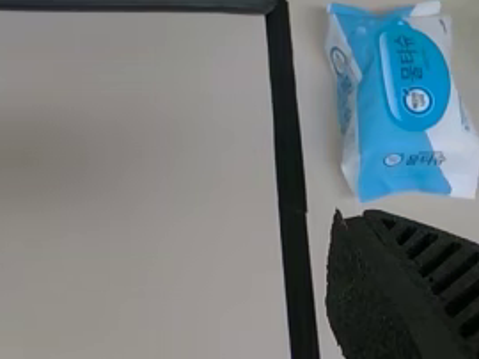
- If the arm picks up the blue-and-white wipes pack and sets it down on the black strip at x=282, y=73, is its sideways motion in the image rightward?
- No
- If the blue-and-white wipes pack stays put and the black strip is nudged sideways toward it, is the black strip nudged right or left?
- Right
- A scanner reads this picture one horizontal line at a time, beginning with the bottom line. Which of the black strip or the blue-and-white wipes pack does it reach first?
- The blue-and-white wipes pack
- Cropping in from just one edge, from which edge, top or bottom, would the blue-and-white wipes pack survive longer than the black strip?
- Top
